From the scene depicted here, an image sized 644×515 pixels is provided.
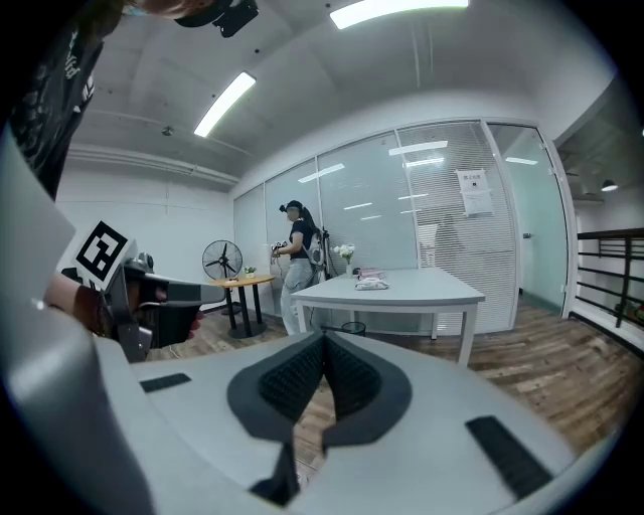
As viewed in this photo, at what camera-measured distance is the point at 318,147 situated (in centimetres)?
200.1

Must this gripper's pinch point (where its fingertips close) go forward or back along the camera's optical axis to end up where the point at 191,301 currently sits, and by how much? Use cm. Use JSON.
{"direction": "forward", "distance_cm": 3.7}

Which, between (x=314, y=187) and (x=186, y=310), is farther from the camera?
(x=314, y=187)

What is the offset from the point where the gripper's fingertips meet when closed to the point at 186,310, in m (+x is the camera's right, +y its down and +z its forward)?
(-0.168, 0.015, 0.042)

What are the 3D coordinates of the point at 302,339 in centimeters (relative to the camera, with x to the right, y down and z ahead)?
(-1.5, 5.6, 9.5)

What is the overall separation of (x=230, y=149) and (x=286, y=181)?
2045 mm

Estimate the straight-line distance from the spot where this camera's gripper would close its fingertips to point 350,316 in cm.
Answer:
190.9

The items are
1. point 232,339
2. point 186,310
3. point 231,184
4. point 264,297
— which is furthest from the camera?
point 231,184

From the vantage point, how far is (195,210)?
2.67 metres

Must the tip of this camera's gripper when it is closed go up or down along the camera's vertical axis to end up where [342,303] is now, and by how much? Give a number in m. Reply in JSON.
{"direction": "down", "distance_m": 0.195}

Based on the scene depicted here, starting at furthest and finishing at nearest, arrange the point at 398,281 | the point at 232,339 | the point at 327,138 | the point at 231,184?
the point at 231,184 → the point at 327,138 → the point at 232,339 → the point at 398,281

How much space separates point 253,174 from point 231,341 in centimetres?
310.0

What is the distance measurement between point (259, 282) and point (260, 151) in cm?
277.3

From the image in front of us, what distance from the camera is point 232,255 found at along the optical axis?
9.592 feet

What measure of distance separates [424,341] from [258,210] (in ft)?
10.68

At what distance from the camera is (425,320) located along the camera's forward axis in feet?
4.64

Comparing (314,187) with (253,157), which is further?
(253,157)

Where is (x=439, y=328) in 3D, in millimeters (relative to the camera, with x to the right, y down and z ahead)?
(1242, 773, 1319)

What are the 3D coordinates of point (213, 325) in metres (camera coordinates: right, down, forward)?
(-1.868, 1.162, 2.113)

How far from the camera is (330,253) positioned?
196.2 cm

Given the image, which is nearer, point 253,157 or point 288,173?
point 288,173

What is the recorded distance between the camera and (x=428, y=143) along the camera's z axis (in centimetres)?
128.3

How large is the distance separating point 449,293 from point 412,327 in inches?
46.16

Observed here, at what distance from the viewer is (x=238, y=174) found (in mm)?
3109

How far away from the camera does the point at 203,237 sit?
2780mm

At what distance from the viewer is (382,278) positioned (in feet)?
3.92

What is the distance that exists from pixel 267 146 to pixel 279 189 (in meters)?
1.19
